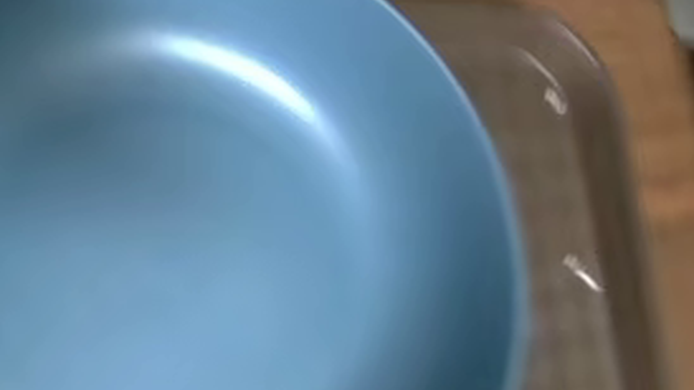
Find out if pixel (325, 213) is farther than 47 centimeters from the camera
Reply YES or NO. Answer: NO
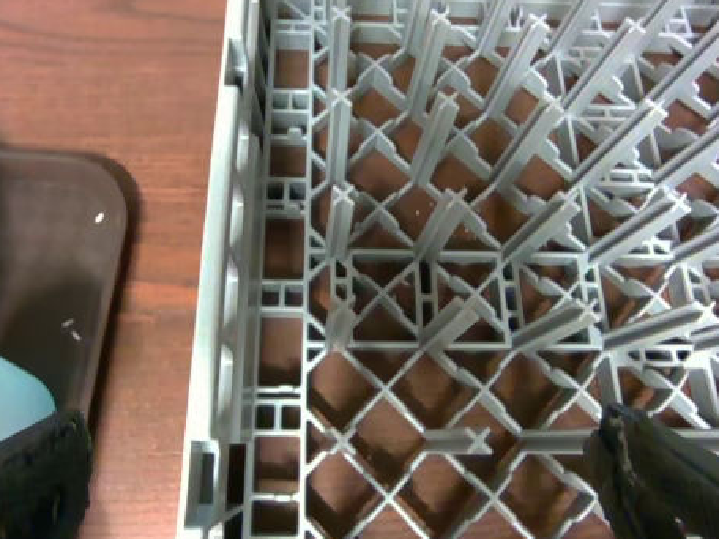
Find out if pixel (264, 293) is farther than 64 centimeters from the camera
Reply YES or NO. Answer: NO
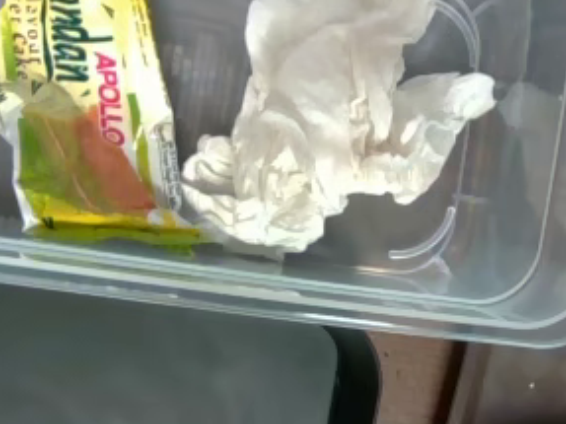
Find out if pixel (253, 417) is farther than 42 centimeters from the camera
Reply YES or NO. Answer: NO
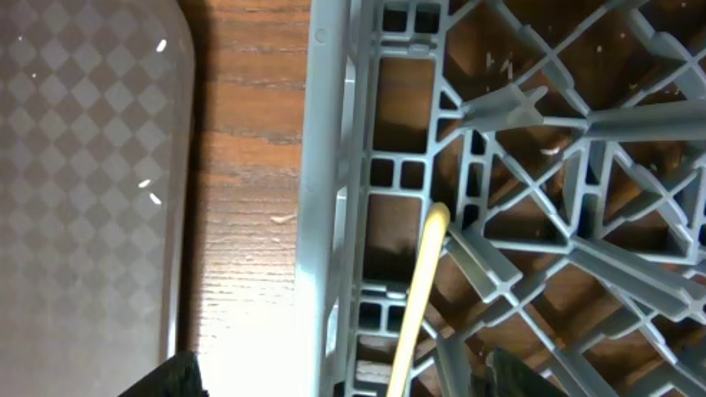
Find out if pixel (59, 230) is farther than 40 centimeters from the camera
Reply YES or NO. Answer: NO
